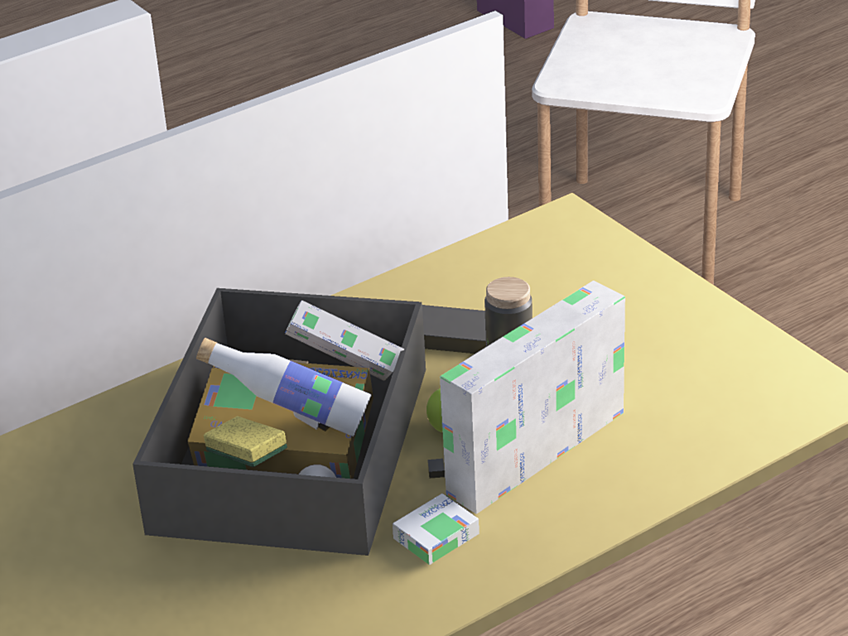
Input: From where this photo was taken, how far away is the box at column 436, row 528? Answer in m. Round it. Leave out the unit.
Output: 2.5
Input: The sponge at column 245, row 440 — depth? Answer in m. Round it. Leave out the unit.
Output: 2.6
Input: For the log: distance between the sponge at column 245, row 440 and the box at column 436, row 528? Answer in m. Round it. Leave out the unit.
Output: 0.3
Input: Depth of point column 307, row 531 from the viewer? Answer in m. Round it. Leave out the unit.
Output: 2.5
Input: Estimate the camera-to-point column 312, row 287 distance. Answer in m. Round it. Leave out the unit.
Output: 3.3
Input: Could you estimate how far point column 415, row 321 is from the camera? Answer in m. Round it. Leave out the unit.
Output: 2.7
